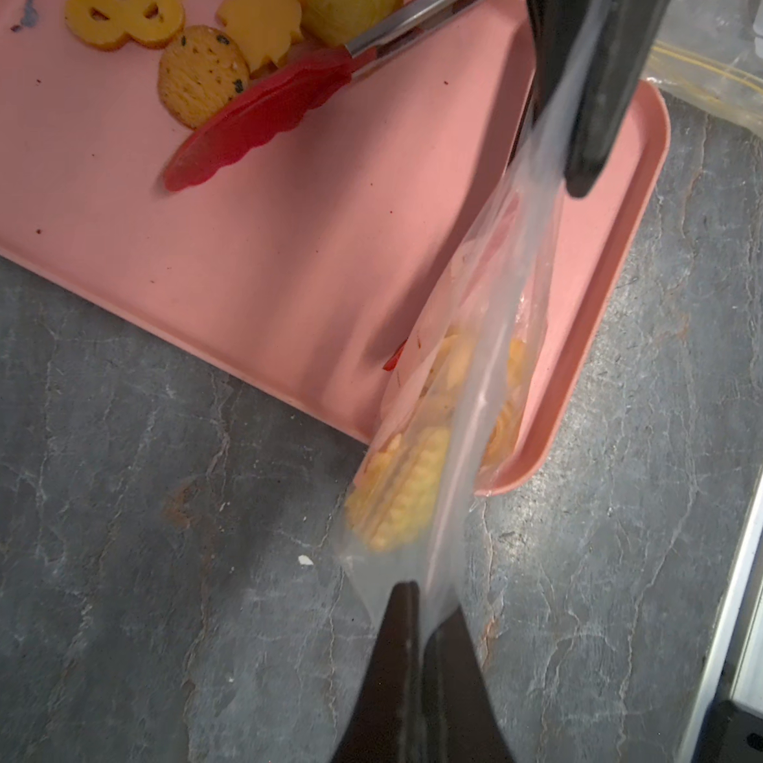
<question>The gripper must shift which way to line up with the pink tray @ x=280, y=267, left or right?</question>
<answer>left</answer>
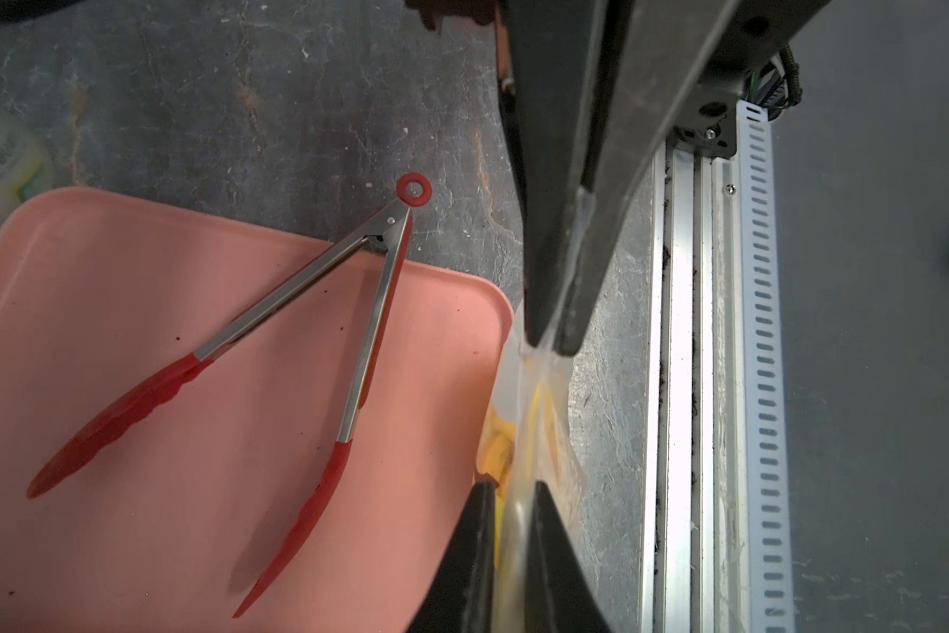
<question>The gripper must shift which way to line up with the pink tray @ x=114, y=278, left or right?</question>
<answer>left</answer>
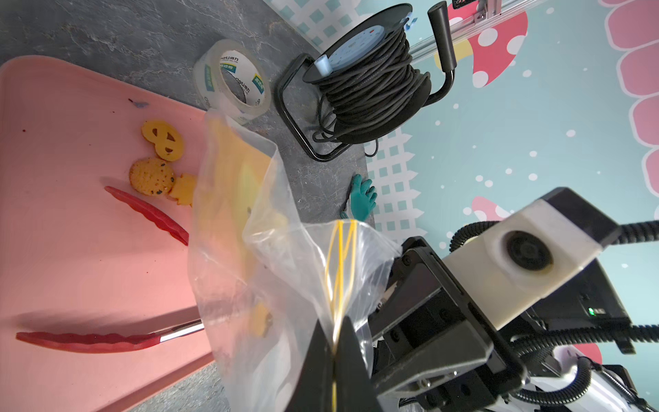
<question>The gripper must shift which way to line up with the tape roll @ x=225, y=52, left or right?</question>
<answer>left</answer>
